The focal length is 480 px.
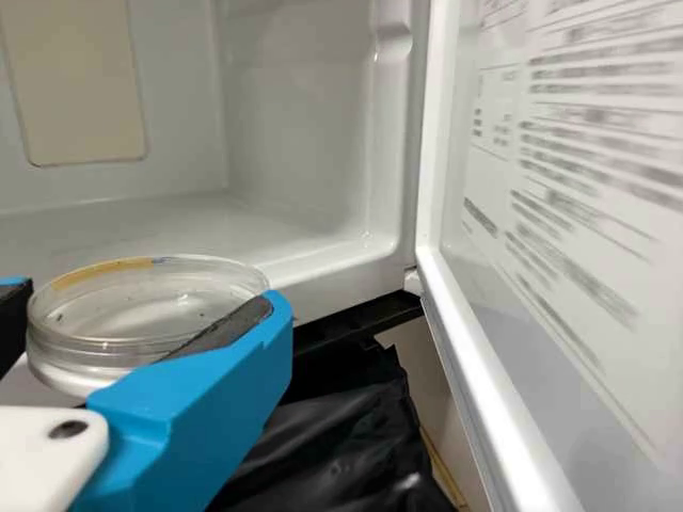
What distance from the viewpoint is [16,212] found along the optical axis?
43.5 cm

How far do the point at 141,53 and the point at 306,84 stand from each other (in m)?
0.19

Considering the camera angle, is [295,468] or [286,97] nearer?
[295,468]

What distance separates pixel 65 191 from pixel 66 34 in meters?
0.14

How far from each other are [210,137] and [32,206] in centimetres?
18.2

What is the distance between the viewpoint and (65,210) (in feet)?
1.47

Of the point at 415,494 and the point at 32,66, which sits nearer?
the point at 415,494

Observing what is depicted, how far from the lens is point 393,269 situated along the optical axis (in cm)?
32.8

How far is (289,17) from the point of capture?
1.269 feet

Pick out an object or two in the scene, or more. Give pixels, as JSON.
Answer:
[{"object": "petri dish", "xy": [84, 347]}, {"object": "door", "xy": [576, 214]}]

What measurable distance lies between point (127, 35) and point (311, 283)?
32.5 centimetres

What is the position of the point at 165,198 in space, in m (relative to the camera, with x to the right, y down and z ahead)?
(-0.181, -0.058, 0.497)

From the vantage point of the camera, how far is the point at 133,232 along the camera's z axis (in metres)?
0.41

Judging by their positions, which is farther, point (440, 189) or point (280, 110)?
point (280, 110)

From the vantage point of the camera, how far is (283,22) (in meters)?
0.40

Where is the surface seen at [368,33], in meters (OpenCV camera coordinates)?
(0.018, -0.145, 0.316)

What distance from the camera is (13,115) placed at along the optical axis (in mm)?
410

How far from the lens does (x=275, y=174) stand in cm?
44.8
